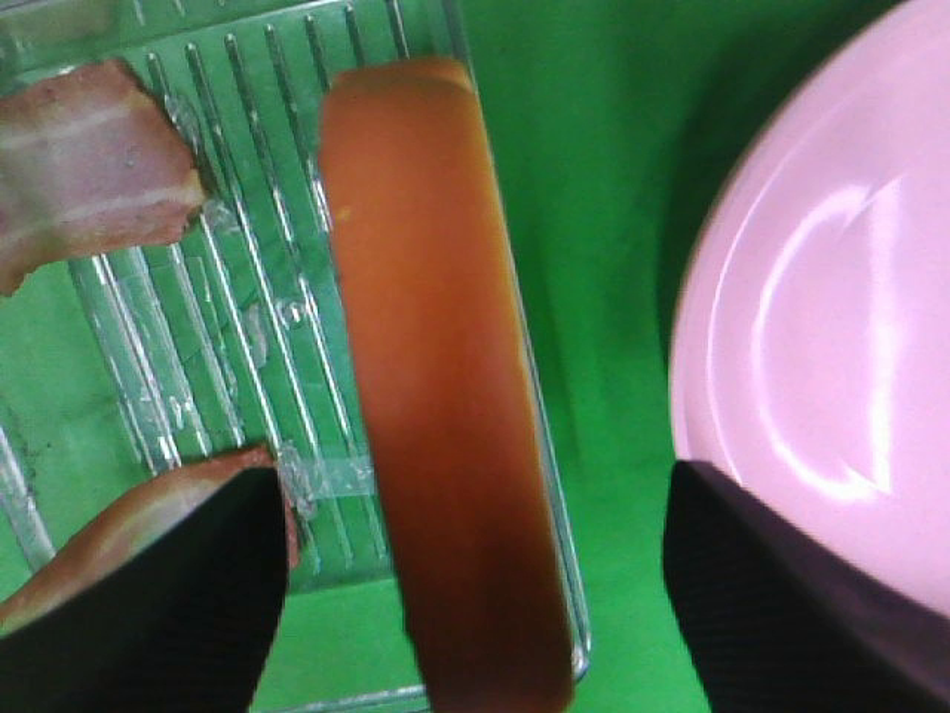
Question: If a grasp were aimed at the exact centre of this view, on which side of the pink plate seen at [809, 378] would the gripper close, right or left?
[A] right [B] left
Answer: B

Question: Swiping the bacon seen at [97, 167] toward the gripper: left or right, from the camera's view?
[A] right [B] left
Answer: A

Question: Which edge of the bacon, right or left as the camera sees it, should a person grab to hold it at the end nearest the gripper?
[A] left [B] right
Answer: B

